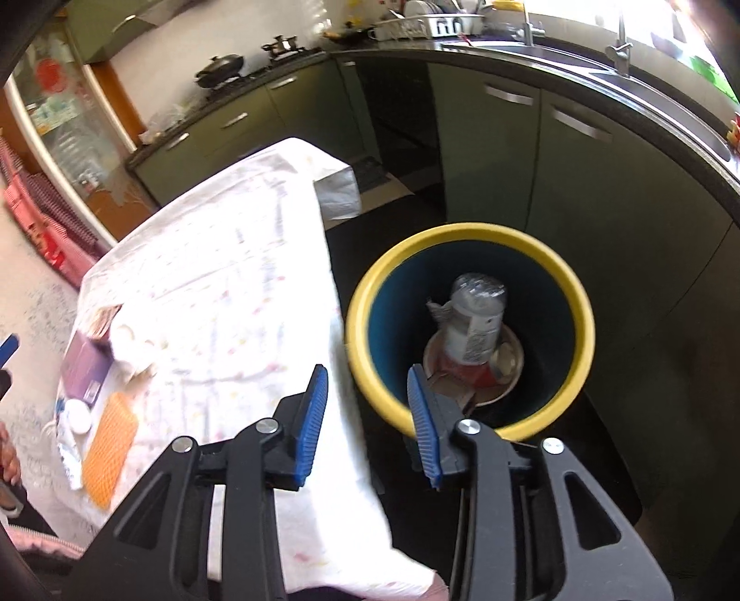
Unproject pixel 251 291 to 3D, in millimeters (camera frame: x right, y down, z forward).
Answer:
(-107, -11, 251)

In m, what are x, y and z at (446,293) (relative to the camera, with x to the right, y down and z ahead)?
(0.101, -0.012, 0.350)

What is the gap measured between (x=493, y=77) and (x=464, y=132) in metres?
0.231

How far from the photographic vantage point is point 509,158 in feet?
1.784

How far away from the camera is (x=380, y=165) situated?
5.228ft

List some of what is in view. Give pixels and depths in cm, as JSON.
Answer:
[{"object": "bin", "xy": [470, 234], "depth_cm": 29.0}]

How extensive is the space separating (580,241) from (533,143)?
8.79 inches

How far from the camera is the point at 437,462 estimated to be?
2.62 inches

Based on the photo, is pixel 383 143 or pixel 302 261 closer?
pixel 302 261

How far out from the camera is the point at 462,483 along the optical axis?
6.4 cm

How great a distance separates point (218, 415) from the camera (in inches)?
7.40

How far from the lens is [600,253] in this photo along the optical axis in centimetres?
41.3

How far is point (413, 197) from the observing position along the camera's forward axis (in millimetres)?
1334

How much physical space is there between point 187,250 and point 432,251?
0.322 metres

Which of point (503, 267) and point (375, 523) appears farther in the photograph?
point (503, 267)

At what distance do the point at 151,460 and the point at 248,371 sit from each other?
14.3cm

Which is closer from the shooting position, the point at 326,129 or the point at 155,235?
the point at 155,235

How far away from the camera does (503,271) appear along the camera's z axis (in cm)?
29.5
